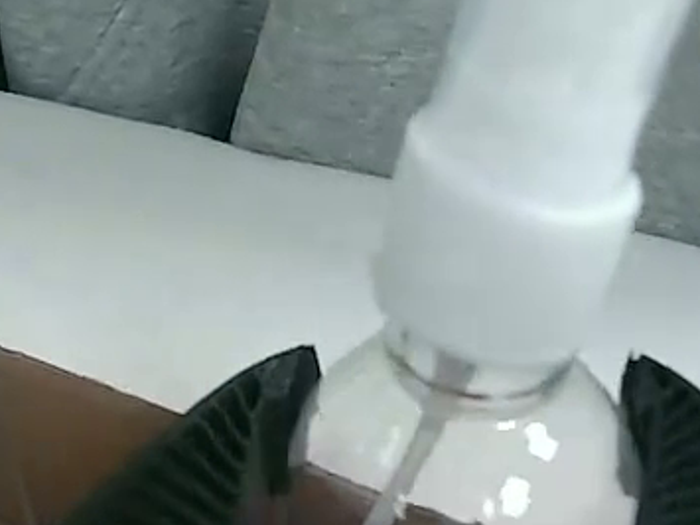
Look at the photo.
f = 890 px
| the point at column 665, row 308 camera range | 275 mm. |
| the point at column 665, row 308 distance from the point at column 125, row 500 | 216 mm. |
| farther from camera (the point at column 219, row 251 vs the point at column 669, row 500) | The point at column 219, row 251. |
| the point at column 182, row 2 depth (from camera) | 286 mm. |
